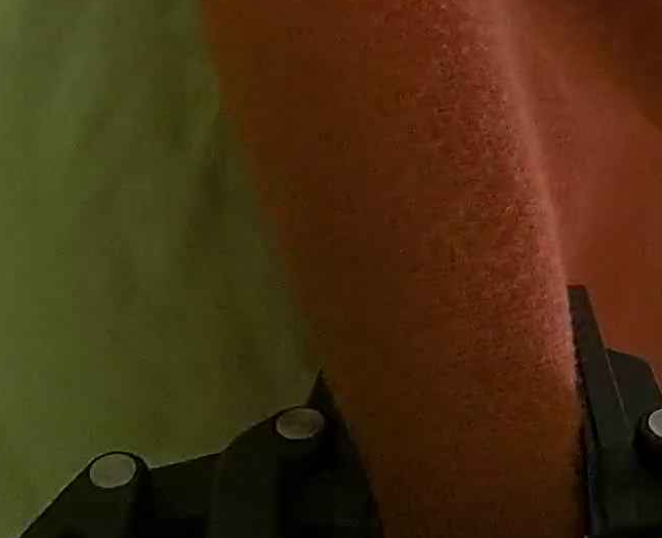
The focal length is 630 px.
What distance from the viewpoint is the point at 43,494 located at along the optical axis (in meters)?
0.140

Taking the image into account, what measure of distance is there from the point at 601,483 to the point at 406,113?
5.4 cm

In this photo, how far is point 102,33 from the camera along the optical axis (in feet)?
0.529

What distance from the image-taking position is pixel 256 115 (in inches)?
3.44

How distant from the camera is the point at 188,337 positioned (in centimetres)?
16.2

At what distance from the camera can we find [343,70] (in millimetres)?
80

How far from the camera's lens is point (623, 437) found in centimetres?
7.6

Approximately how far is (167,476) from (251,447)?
0.014 m

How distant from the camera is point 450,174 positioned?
0.263 ft

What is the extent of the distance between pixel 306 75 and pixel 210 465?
56 millimetres

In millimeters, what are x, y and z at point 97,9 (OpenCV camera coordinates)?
(-70, -68, 161)

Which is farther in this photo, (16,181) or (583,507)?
(16,181)

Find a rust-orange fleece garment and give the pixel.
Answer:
[458,69]

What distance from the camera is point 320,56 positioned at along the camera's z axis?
0.081m

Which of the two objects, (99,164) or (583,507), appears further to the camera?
(99,164)

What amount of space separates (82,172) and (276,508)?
11.4cm

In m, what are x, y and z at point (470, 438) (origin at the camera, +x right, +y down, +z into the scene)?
(0.017, 0.022, 0.079)
